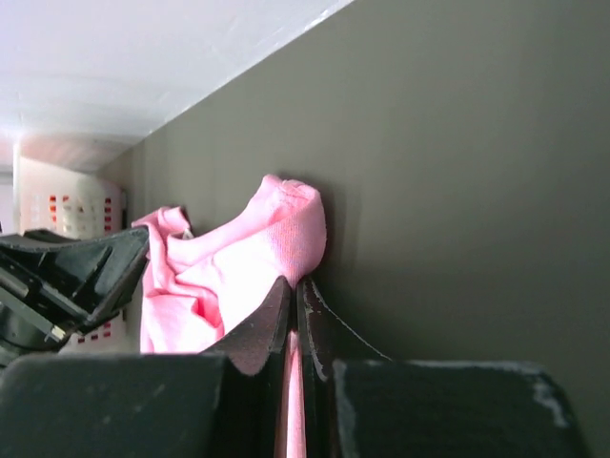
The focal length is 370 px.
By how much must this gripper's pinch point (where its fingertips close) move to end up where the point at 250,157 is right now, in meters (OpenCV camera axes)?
(-0.024, -0.058, 0.042)

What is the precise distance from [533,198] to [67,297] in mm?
314

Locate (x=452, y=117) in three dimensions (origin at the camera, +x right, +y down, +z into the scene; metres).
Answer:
(0.039, -0.030, 0.098)

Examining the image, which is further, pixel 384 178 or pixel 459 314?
pixel 384 178

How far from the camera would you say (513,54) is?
0.086 m

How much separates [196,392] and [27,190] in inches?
16.46

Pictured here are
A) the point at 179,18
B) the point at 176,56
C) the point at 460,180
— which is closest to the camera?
the point at 460,180

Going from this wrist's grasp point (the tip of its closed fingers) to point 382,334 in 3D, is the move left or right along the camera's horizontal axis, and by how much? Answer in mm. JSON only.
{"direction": "right", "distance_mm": 29}

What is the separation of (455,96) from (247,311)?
0.114 m

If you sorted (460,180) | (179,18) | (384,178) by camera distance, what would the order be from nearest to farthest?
(460,180)
(384,178)
(179,18)

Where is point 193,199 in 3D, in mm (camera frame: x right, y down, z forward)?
(-76, -22, 257)

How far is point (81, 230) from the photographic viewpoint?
1.281 ft

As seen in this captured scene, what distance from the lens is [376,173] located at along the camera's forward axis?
0.120 metres

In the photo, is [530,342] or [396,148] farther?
[396,148]

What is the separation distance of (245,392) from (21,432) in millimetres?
20

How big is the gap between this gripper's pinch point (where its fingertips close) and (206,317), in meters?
0.080

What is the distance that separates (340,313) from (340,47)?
96 mm

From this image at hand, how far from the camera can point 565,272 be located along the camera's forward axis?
0.078 m

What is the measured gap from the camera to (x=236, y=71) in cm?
19.6

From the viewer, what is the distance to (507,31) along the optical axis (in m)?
0.087

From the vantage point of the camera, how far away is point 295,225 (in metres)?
0.134

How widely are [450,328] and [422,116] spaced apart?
5.9 cm

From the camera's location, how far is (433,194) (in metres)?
0.103

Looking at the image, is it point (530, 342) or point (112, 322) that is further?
point (112, 322)

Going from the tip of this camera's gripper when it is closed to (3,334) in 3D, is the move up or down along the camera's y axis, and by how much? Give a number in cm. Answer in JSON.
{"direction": "down", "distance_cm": 6.1}

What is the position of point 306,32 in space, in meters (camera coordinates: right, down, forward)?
(0.001, -0.081, 0.151)

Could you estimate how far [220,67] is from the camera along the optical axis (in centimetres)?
19.1
